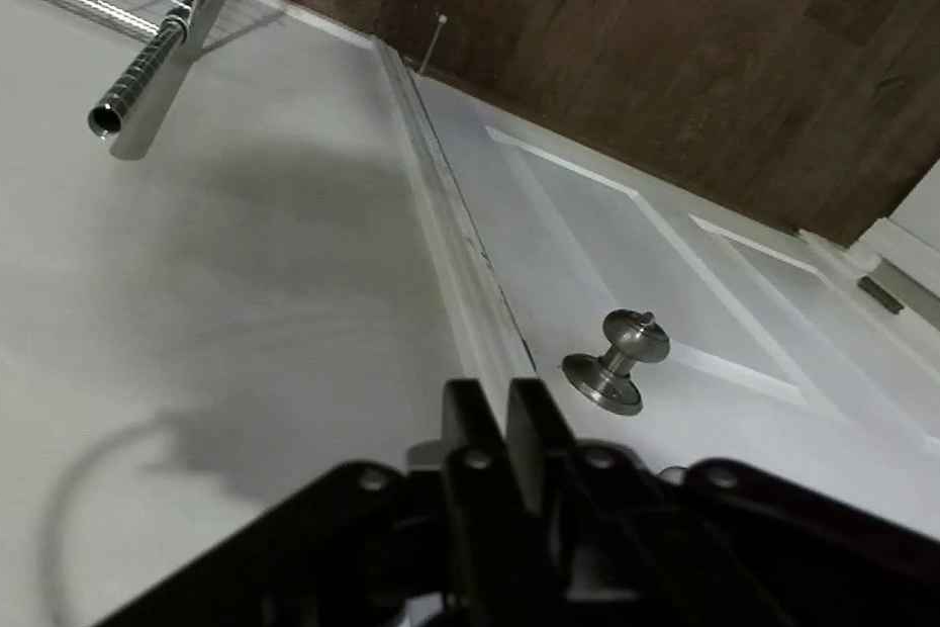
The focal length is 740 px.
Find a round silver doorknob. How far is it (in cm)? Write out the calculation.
Pixel: (617, 364)
Endpoints: (588, 397), (660, 326)
Span in pixels = √((660 - 588)² + (397 - 326)²) = 101 px
Actual span ≈ 7.4 cm
Depth = focal length · actual span / span in pixels = 740 · 7.4 / 101 = 54.2 cm
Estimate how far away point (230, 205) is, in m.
0.56
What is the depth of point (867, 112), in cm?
147.9
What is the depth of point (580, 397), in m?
0.55
